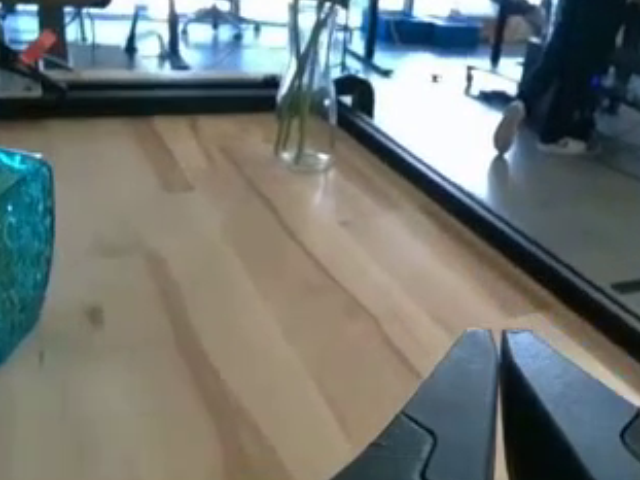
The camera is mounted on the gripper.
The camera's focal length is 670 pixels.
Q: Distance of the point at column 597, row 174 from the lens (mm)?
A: 3055 mm
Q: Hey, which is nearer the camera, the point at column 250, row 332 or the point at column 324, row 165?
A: the point at column 250, row 332
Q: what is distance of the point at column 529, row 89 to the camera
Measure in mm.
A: 3252 mm
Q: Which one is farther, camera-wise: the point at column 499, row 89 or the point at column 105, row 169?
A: the point at column 499, row 89
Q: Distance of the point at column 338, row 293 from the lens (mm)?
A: 430 mm
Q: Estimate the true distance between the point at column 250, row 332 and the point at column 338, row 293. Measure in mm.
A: 67 mm
